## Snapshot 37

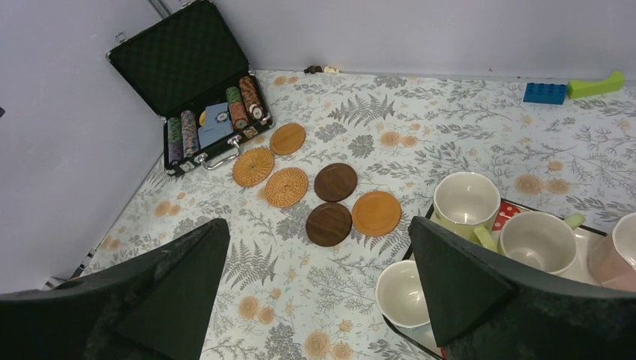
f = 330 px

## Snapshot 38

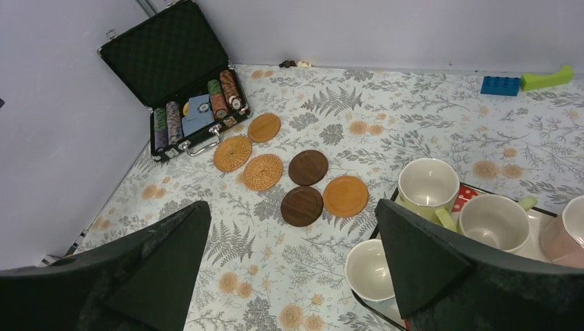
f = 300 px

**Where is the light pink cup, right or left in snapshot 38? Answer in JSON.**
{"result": "right"}

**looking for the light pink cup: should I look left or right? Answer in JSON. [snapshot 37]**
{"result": "right"}

